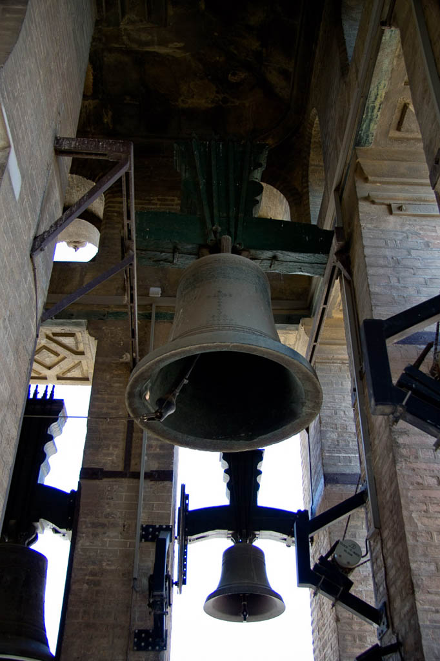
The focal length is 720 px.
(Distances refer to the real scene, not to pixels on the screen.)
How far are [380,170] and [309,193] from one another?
349 centimetres

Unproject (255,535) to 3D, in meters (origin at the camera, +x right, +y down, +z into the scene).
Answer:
(0.34, 1.94, 6.81)

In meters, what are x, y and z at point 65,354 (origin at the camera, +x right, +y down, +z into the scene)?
(-2.29, 0.36, 10.63)

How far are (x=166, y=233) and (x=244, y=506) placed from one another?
2.71 meters

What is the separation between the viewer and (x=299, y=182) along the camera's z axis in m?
11.0

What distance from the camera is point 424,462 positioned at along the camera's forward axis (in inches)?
203

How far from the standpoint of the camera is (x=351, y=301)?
6.81 metres

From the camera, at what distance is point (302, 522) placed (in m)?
6.08

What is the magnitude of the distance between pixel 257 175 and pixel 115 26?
3.55m

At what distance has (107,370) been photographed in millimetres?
9008

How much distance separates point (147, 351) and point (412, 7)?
524cm

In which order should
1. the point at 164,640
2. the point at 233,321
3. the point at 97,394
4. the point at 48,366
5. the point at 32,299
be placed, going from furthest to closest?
the point at 48,366
the point at 97,394
the point at 164,640
the point at 32,299
the point at 233,321

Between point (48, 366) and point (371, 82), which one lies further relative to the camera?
point (48, 366)

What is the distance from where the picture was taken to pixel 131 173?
6426 millimetres

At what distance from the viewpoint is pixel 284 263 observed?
6914 mm

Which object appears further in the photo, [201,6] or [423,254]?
[201,6]

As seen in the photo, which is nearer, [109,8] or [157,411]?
[157,411]

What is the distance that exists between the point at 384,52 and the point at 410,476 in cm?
390

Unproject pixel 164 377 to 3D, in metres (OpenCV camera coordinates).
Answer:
(-0.37, 0.32, 4.77)

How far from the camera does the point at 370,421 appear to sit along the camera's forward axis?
6027 mm

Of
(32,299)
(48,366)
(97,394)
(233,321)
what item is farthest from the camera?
(48,366)

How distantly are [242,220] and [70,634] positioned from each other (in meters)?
4.26

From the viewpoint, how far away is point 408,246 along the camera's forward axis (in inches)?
260
